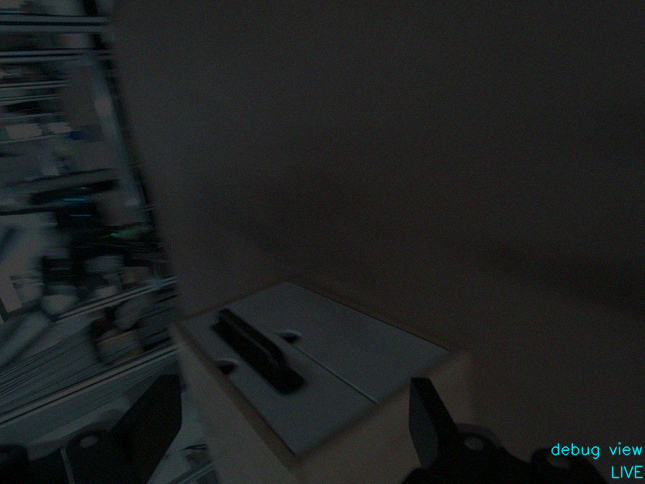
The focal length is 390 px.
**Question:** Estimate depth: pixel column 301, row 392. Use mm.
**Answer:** 357mm.

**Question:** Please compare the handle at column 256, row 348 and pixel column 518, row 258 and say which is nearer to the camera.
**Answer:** Pixel column 518, row 258.

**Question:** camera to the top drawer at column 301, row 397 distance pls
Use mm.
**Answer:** 349mm.

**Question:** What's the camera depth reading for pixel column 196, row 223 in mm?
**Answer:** 1043mm.

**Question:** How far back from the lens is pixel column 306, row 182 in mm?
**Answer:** 529mm.

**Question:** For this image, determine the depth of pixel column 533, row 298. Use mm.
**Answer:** 307mm.

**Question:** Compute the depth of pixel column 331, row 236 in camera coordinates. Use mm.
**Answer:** 519mm.

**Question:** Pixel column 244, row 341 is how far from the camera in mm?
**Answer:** 423mm.

